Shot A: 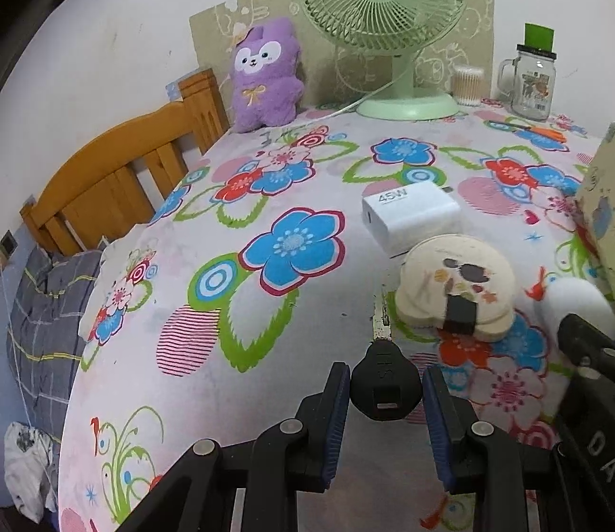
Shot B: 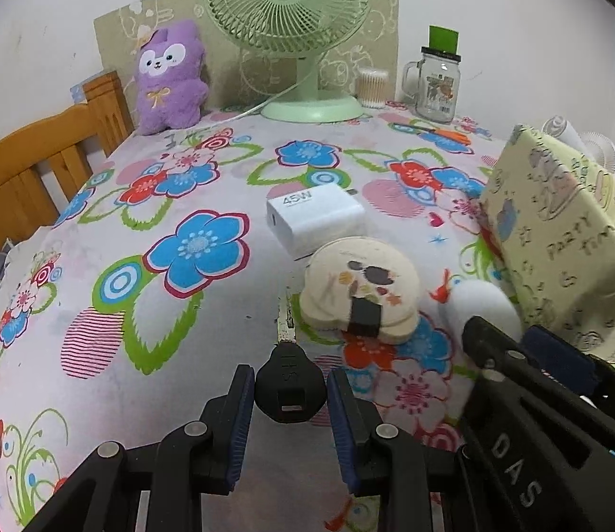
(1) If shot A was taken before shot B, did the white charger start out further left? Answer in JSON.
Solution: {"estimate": "no"}
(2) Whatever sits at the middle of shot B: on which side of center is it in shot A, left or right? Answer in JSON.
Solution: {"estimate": "right"}
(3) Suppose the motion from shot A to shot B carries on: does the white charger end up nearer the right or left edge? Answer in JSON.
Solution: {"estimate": "left"}
